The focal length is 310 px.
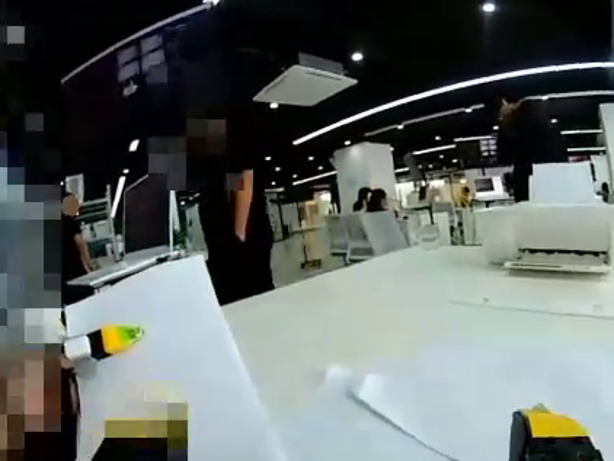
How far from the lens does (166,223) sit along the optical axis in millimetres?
739

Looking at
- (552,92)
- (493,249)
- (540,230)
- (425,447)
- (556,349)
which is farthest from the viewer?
(552,92)

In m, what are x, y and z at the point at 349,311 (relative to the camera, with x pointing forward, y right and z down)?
(0.517, 0.074, 0.142)

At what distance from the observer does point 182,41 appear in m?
0.704

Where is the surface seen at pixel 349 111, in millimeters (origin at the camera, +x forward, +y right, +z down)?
(4874, 665, -2035)

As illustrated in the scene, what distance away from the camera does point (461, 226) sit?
5.180 meters

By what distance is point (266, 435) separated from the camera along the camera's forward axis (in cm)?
21.4

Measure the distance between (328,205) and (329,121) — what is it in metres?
1.509

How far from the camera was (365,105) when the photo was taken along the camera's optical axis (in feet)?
15.348

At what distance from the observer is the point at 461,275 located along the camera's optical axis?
62.9 centimetres

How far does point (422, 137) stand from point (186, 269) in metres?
5.958

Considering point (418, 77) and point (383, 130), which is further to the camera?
point (383, 130)

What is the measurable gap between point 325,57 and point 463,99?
2931 mm

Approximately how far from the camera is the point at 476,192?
2.934 metres

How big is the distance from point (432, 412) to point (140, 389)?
0.282 meters

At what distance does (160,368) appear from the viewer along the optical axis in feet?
0.871

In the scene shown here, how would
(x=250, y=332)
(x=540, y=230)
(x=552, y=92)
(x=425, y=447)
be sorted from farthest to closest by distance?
(x=552, y=92) > (x=540, y=230) > (x=250, y=332) > (x=425, y=447)

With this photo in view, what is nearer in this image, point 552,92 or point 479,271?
point 479,271

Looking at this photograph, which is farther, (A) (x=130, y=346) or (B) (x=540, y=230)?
(B) (x=540, y=230)

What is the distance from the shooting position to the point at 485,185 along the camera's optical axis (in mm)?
2909

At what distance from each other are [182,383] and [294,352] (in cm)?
16.8

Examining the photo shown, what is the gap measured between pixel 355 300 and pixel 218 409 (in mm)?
385

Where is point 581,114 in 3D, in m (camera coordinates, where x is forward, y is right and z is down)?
(3.740, 4.979, -2.527)
